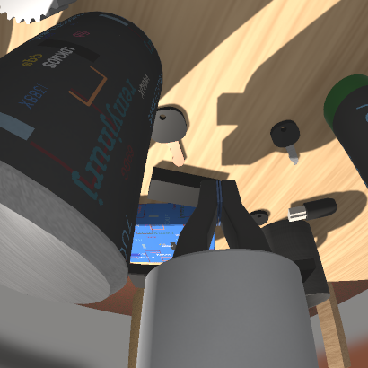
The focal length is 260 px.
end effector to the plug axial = 1.7 cm
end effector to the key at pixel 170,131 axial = 1.9 cm
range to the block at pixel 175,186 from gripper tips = 3.1 cm
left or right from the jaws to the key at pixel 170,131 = Left
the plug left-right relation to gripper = Right
